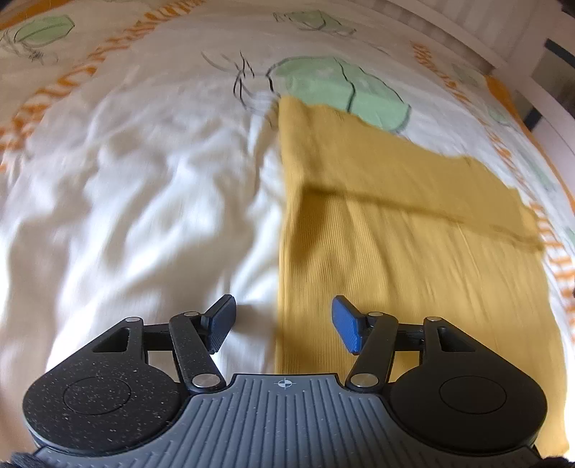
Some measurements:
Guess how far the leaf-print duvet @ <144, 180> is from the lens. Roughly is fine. Approximately 0.17 m.
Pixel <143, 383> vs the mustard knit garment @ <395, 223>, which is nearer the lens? Pixel <143, 383>.
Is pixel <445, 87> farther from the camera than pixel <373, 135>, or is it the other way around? Pixel <445, 87>.
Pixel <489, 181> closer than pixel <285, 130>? Nope.
